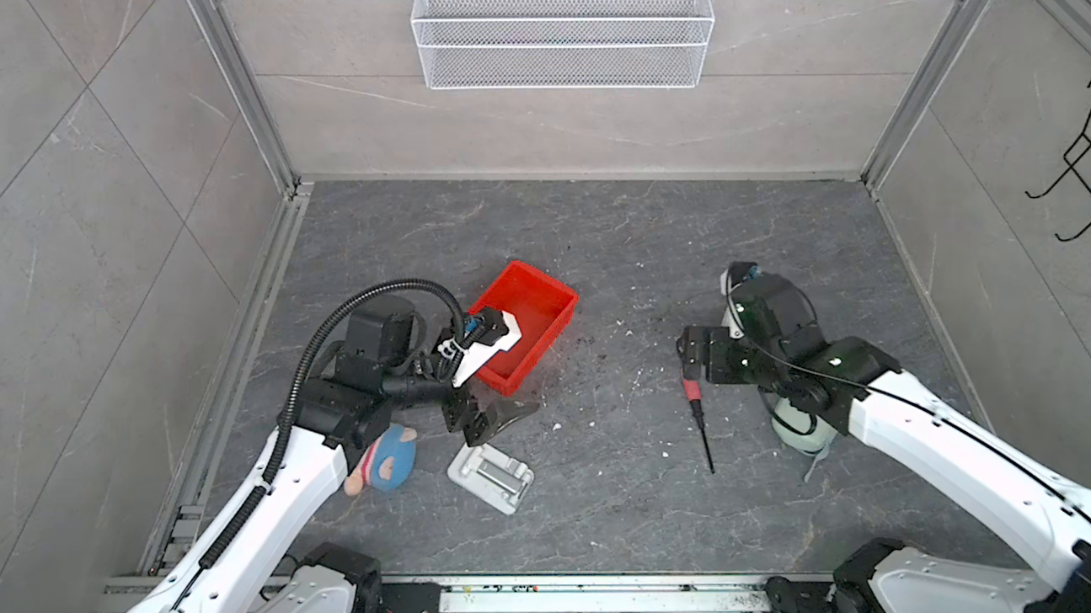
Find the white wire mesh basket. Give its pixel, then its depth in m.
(516, 43), 1.025 m
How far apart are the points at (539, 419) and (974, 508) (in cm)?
56.1
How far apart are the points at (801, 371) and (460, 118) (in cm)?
80.5
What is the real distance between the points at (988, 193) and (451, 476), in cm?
93.3
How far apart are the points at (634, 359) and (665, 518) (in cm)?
23.7
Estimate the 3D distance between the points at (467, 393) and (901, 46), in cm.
92.9
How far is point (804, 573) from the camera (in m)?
0.789
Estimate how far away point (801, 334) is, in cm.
62.5
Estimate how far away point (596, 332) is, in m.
1.010
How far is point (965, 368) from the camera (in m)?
1.030
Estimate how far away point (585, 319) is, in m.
1.029
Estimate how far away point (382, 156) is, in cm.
123.7
